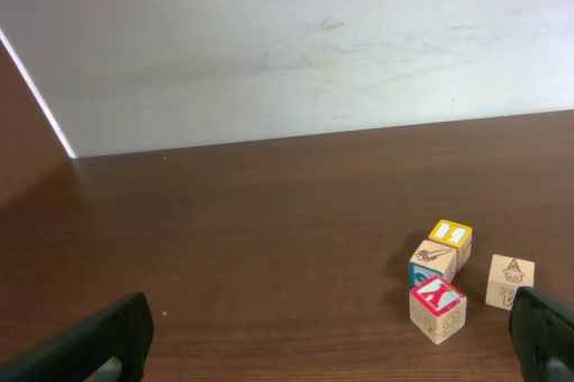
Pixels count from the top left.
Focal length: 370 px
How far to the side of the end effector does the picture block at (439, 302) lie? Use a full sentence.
Measured left/right from the fingertips, the picture block at (439, 302) sits 76 millimeters right.
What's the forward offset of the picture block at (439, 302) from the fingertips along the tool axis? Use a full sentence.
Measured along the approach axis, the fingertips are short of the picture block at (439, 302) by 125 millimeters.
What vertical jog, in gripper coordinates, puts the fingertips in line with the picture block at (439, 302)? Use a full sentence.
In the end effector's frame, the vertical correction needed to align with the picture block at (439, 302) is 121 millimeters down.
